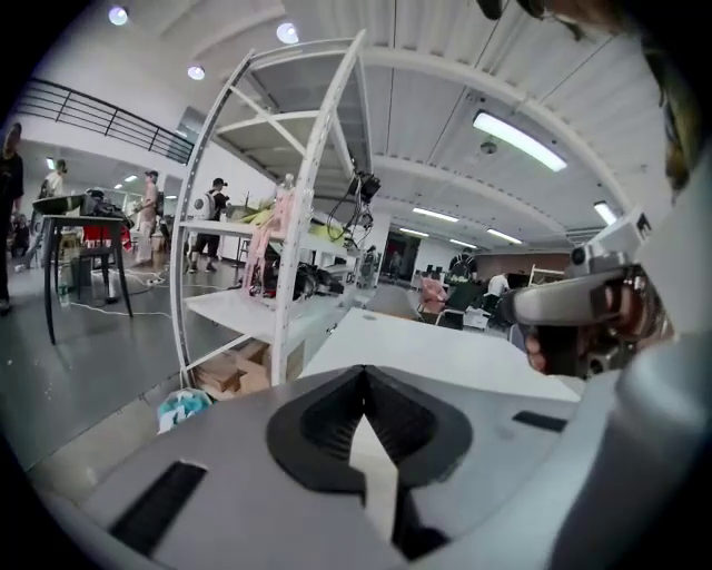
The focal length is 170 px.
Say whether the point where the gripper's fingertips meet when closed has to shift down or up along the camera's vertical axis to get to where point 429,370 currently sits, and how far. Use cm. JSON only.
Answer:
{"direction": "down", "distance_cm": 17.6}

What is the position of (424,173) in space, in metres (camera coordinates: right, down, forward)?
(1.193, -2.018, 2.649)

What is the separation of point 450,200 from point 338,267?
11.847 ft

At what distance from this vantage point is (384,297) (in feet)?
4.989

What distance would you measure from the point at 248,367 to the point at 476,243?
6.515m

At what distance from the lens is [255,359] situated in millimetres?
673

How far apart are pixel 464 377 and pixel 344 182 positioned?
108.8 cm

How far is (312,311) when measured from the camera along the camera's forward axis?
0.929m

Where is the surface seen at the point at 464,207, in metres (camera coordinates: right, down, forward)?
(2.796, -2.011, 3.831)

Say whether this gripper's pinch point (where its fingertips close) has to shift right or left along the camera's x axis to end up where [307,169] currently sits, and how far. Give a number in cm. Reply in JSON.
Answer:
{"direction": "left", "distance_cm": 15.0}

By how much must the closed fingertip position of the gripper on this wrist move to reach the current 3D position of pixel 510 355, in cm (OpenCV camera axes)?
(62.0, 25.0, 41.9)

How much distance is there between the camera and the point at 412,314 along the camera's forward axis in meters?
1.425

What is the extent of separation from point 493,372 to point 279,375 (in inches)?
27.16

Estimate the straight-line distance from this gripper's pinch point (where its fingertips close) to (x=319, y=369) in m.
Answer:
0.267

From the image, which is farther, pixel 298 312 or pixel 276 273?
pixel 276 273

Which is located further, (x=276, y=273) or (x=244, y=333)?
(x=276, y=273)

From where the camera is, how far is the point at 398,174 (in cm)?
319.5

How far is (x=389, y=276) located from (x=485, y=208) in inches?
143.80

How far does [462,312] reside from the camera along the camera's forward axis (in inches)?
71.13

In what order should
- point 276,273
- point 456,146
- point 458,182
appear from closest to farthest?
point 276,273
point 456,146
point 458,182

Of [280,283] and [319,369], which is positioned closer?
[319,369]

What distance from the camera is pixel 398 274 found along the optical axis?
5.916 m

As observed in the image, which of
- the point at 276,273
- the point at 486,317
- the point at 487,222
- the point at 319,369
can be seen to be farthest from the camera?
the point at 487,222

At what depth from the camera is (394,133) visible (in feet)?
6.545

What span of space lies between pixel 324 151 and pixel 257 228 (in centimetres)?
47.5

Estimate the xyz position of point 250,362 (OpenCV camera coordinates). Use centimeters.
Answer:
(-41.0, 30.1, 53.8)

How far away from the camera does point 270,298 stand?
31.27 inches
